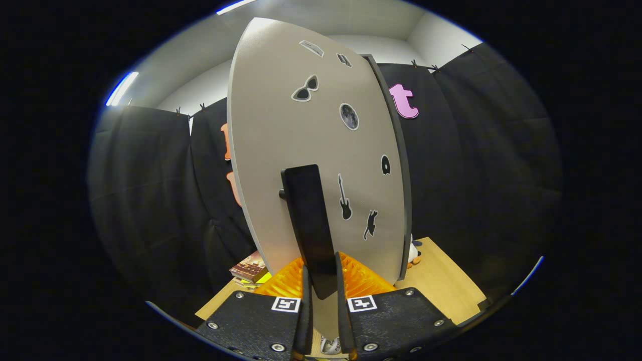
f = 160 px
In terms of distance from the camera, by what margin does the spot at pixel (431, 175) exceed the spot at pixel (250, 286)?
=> The spot at pixel (431, 175) is 0.340 metres farther back.
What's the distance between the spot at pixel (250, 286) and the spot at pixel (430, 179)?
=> About 1.104 metres apart.
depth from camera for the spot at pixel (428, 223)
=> Looks like 0.866 metres.
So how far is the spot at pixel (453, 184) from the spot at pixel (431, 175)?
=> About 0.176 metres apart.
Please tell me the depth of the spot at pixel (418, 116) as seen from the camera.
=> 0.793 metres from the camera.
